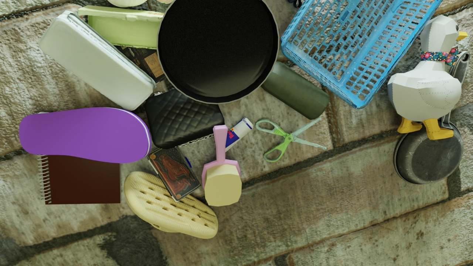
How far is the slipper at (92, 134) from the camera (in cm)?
69.9
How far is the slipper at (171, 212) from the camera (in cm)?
76.8
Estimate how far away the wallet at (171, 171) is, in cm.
75.8
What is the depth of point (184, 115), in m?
0.682
